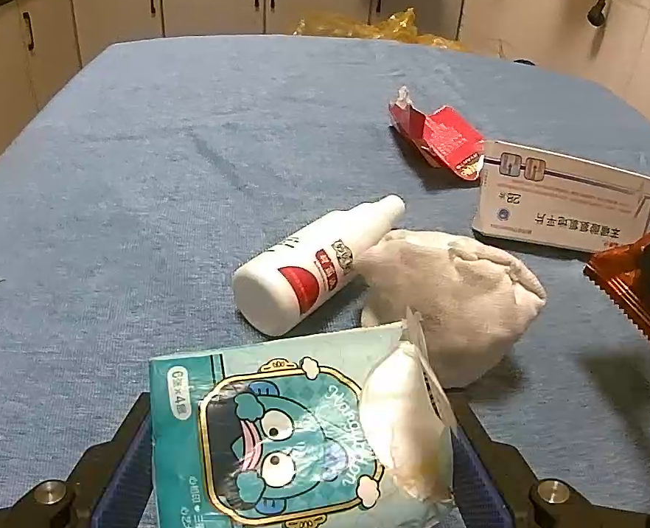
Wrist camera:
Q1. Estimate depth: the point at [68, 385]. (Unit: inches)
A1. Roughly 5.7in

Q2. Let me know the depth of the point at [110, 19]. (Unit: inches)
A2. Roughly 51.9in

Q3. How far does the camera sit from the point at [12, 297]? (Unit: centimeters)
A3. Roughly 17.1cm

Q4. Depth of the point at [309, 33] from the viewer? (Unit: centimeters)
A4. Roughly 77.4cm

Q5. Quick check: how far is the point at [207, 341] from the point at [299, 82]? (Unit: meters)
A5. Roughly 0.284m

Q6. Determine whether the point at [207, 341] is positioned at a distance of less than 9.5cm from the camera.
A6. No

